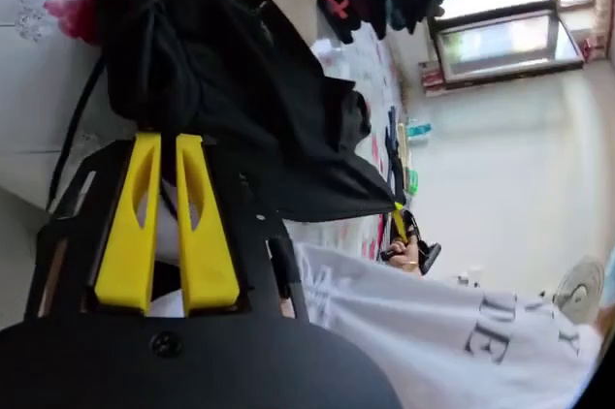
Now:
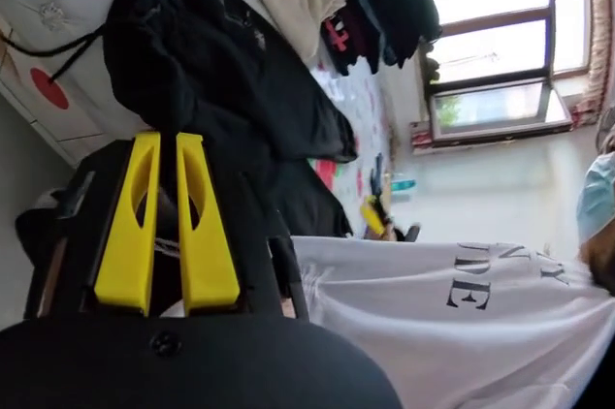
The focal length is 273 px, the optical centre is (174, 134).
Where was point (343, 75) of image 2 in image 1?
[347, 42]
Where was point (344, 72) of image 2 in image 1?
[348, 39]
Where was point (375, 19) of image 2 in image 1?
out of view
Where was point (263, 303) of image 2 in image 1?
on the gripper
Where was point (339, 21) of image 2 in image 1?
out of view
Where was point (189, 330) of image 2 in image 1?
on the gripper
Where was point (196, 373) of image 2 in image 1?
on the gripper
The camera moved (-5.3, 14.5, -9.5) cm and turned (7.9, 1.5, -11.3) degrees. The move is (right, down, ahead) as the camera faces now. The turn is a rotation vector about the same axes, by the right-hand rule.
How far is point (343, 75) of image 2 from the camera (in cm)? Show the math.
Same point in image 1: (347, 42)
Lens distortion: too large to triangulate
Estimated depth ≈ 87.6 cm
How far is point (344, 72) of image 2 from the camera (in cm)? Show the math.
Same point in image 1: (348, 39)
Lens distortion: too large to triangulate
Estimated depth ≈ 86.4 cm
